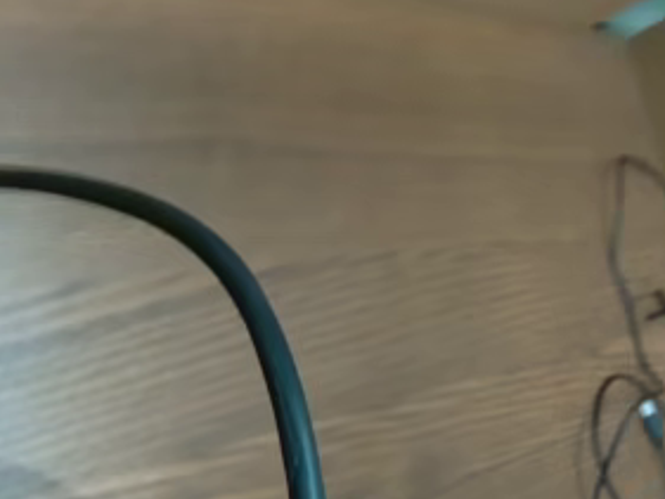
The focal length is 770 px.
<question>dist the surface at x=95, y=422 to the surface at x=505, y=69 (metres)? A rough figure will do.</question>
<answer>0.57m</answer>
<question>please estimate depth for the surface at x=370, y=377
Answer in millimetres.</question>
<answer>Roughly 589mm from the viewpoint.</answer>
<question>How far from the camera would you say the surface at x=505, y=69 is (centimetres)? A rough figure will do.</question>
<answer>82cm from the camera.</answer>
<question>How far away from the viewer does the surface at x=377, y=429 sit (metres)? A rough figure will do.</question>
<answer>The camera is 0.58m from the surface at x=377, y=429.</answer>
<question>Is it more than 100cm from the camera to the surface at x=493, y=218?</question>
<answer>Nope.</answer>
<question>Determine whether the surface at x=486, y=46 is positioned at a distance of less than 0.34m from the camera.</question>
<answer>Nope.</answer>
